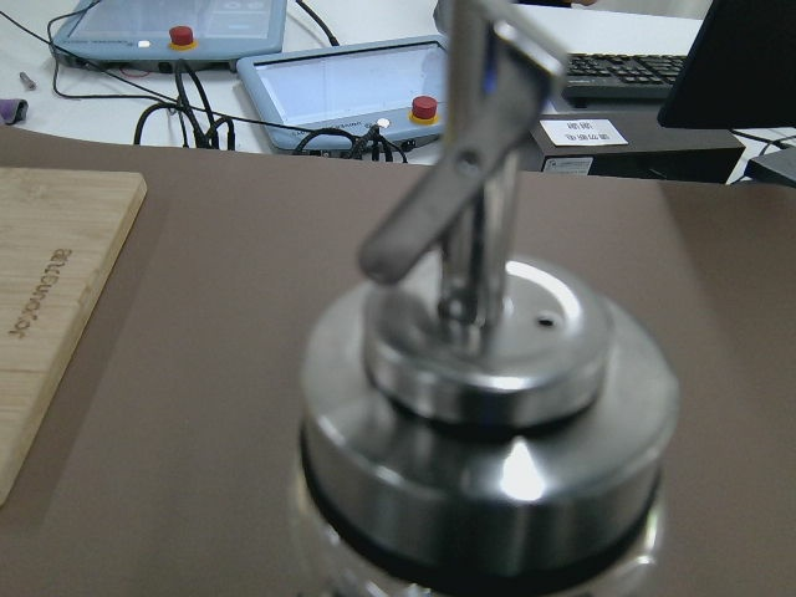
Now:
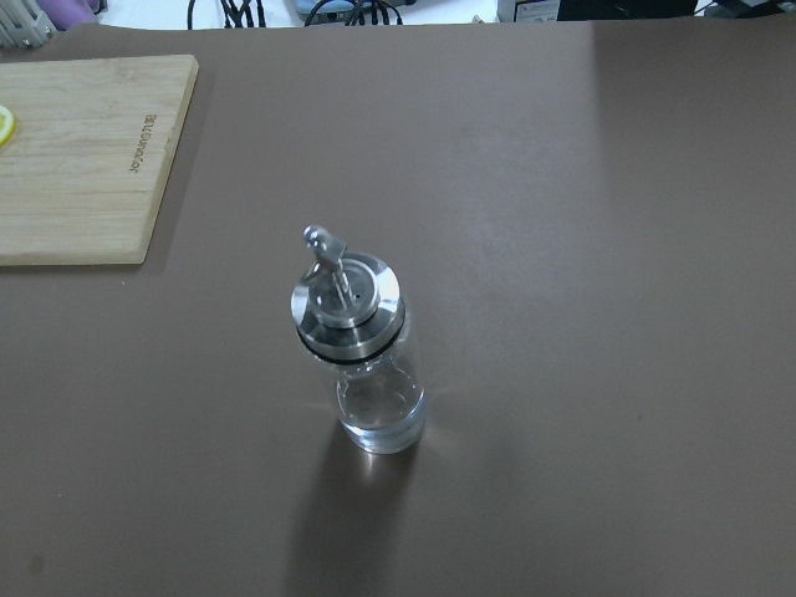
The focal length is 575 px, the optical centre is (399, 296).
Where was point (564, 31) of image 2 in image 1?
[626, 186]
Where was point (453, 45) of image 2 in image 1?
hidden
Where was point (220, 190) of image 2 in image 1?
[163, 372]
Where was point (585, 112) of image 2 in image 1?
[684, 284]
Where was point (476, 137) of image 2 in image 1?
hidden
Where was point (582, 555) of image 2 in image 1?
out of view
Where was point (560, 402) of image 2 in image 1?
out of view
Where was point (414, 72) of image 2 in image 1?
hidden
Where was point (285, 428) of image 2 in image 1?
out of view
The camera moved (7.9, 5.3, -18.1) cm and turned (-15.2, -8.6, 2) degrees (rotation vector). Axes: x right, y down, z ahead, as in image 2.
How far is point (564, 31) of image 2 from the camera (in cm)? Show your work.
In image 1: (626, 186)
Lens distortion: small
With the camera's turn undone = (626, 186) rotated by (15.2, 8.6, -2) degrees = (755, -13)
Parallax in x = 755 - 564 = 191 px
Pixels from centre = 755 - 399 = 356 px
Depth = (focal length * move right - pixels from centre * move ahead) / parallax = (575 * 7.9 - 356 * (-18.1)) / 191 = (4542.5 - (-6443.6)) / 191 = 10986.1 / 191 = 57.5 cm
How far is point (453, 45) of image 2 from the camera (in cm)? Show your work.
In image 1: hidden, so can't triangulate
Depth ≈ 57.9 cm
